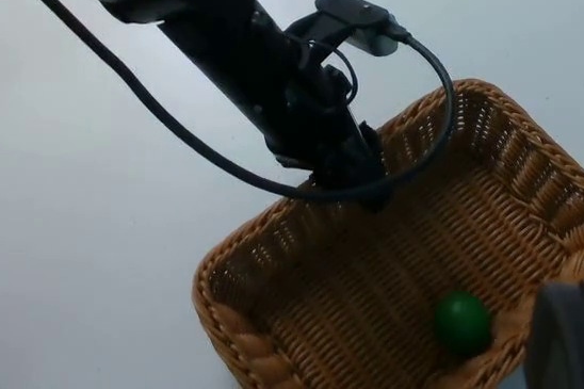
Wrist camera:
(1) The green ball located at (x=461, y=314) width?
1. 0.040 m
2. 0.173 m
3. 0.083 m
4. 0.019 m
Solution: 1.
